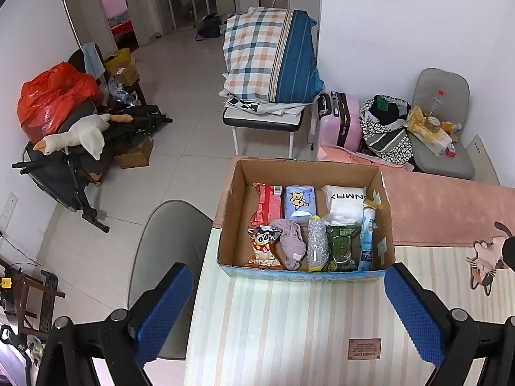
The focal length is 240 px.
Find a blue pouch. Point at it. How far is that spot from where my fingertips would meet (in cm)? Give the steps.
Where the fingertips would meet: at (286, 257), depth ~ 13.1 cm
Blue pouch: at (299, 200), depth ~ 58.0 cm
Ahead = object depth - fingertip depth = 58.0 - 13.1 = 44.9 cm
Right of the fingertips ~ 3.1 cm
Down from the fingertips ~ -2.2 cm
Total distance = sqrt(ahead**2 + right**2 + down**2) = sqrt(44.9**2 + 3.1**2 + (-2.2)**2) = 45.1 cm
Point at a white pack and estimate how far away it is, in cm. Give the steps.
Position in the image: (344, 202)
Edges: (326, 205), (363, 207)
Apparent size = sqrt((363 - 326)**2 + (207 - 205)**2) = 37 px
True size ~ 8.6 cm
Distance from the camera = focal length * true size / apparent size = 240 * 8.6 / 37 = 55.8 cm
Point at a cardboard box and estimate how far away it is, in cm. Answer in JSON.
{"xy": [138, 156], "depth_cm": 156.6}
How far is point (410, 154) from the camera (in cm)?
116.4
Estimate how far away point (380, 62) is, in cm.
108.8
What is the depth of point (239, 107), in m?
1.244
